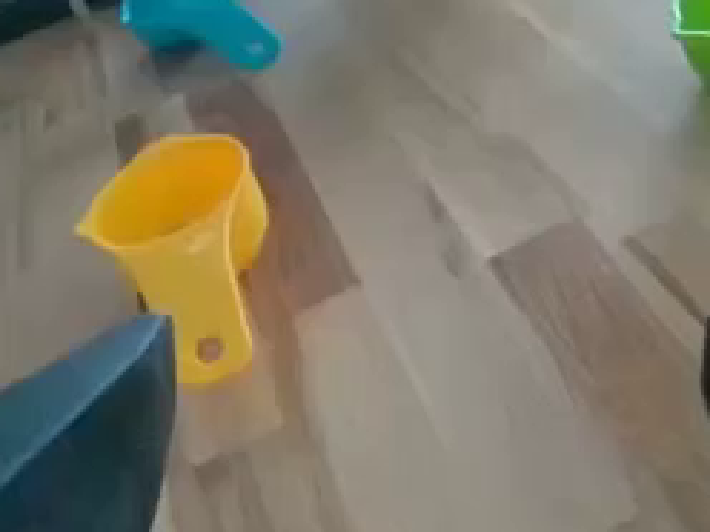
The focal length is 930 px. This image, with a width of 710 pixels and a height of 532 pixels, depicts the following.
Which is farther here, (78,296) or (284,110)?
(284,110)

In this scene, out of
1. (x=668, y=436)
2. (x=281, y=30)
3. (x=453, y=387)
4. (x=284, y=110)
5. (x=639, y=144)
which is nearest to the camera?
(x=668, y=436)

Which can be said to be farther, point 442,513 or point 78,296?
point 78,296

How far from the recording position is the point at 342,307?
0.353 meters

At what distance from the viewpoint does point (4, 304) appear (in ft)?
1.423

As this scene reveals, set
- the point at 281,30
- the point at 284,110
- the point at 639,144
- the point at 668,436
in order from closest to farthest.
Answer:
the point at 668,436 < the point at 639,144 < the point at 284,110 < the point at 281,30

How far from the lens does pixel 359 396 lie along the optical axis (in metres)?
0.317

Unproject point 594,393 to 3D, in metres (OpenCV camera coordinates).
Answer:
(0.072, 0.038, 0.285)

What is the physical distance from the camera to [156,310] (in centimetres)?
34.6

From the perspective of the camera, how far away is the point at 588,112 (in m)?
0.391

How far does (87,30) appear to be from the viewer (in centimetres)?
67.3

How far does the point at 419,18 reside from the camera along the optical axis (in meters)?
0.507

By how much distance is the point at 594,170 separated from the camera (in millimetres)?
362

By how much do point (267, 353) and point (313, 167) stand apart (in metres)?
0.114

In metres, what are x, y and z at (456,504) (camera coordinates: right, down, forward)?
(0.029, 0.068, 0.273)

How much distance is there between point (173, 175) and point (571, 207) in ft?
0.548

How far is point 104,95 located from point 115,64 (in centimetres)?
4.5

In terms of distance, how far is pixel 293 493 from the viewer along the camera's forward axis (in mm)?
297

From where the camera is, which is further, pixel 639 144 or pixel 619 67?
pixel 619 67

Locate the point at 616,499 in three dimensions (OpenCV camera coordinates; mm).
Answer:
(71, 63, 258)

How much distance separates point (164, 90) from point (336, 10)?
11.4 cm

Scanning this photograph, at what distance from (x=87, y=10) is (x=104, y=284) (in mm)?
367

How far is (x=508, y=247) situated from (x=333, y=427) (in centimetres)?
9.4
